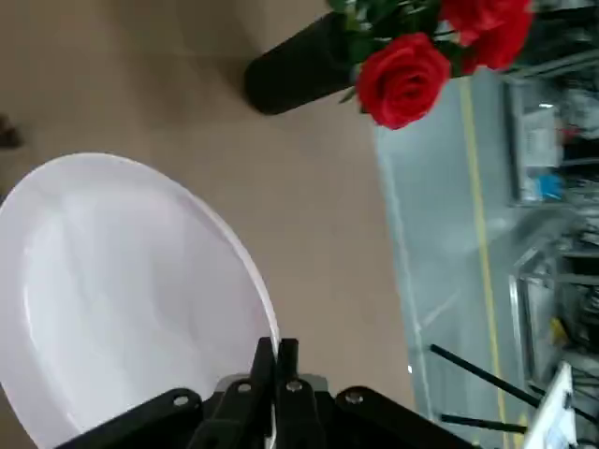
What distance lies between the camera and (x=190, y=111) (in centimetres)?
53.2

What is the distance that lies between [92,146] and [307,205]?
0.363m

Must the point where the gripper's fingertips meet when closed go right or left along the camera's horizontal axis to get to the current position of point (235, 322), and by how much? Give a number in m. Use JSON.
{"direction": "left", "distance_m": 0.022}

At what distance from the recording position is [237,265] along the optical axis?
0.159 m

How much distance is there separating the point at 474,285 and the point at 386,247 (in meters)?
2.387

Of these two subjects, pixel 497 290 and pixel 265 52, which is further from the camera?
pixel 497 290

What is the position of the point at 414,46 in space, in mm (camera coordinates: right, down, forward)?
(111, -176, 352)

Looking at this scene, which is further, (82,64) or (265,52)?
(265,52)

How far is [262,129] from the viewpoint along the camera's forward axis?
0.614 m

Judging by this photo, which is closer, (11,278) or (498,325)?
(11,278)

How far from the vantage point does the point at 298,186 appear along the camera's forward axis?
66.5cm

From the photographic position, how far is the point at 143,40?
488mm

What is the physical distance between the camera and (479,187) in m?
2.909

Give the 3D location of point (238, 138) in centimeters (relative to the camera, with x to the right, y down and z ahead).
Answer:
(-10.1, -14.1, 58.4)

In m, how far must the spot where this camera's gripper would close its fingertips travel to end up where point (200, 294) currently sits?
0.048

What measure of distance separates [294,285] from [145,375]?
0.477m

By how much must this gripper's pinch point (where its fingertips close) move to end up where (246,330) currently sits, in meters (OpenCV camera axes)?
(-0.016, -0.007, 0.010)

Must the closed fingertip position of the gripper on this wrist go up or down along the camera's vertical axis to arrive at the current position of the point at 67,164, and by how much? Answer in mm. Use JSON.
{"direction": "up", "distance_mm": 82}

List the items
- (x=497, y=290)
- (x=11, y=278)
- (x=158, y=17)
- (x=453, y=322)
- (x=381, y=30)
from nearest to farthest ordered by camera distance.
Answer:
(x=11, y=278) → (x=381, y=30) → (x=158, y=17) → (x=453, y=322) → (x=497, y=290)

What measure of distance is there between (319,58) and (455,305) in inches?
102.58

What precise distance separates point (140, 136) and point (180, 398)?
17.97 inches

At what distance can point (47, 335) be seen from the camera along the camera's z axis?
0.627ft

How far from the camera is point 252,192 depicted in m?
0.602

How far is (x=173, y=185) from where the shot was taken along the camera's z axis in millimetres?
153

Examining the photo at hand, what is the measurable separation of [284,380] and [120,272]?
0.114m

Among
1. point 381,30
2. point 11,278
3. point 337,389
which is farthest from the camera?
point 337,389

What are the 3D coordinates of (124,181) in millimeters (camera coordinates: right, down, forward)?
(-80, -20, 163)
